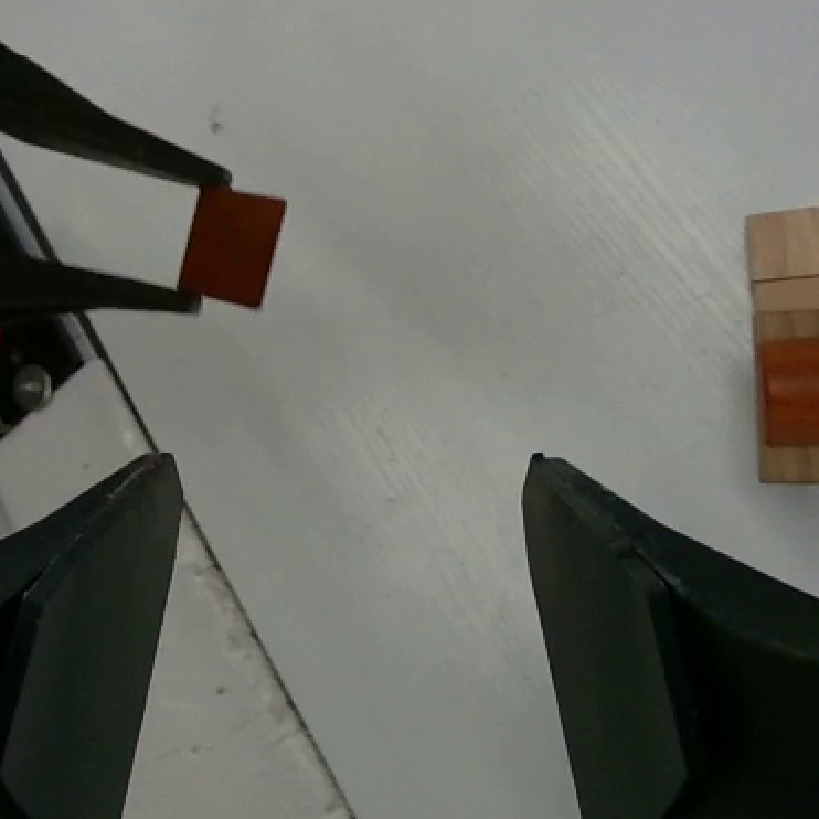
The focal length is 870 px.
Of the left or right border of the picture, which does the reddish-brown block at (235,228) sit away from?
right

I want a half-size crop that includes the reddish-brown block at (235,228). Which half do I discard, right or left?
right

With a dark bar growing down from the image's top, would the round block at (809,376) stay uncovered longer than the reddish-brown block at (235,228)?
yes

